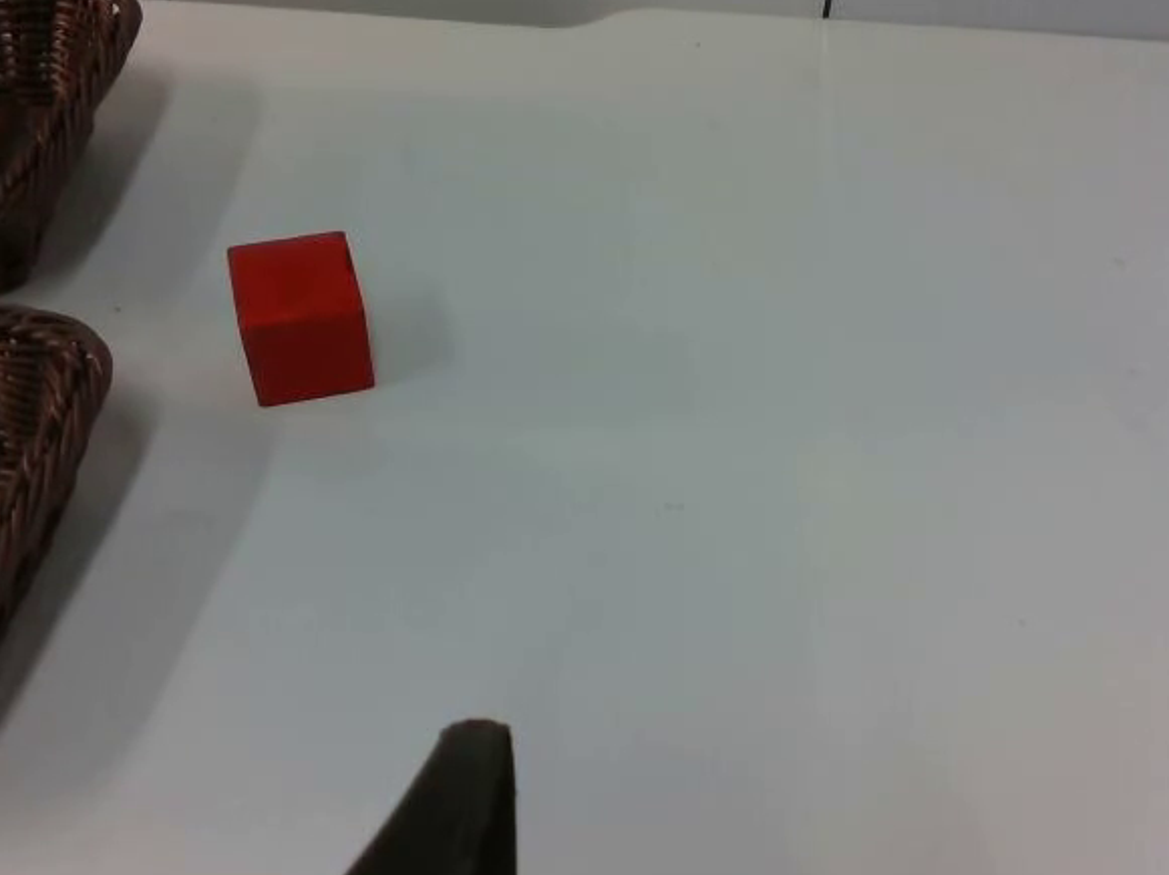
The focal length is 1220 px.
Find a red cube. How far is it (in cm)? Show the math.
Position in the image: (300, 316)
Edge pixels: (287, 239), (315, 397)
Span in the image = sqrt((315 - 287)^2 + (397 - 239)^2) = 160 px
True span ≈ 6.6 cm
Depth = focal length * true span / span in the image = 1220 * 6.6 / 160 = 50.3 cm
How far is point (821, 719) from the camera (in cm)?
42.5
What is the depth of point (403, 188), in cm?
61.5
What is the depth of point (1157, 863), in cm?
39.3
